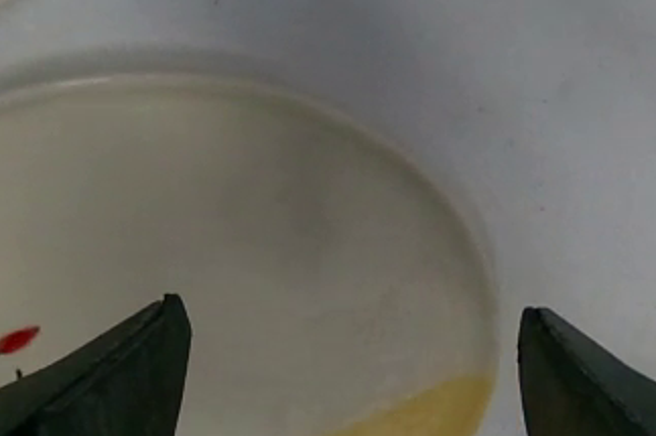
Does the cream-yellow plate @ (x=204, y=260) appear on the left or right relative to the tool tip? Left.
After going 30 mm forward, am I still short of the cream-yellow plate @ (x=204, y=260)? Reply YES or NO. YES.
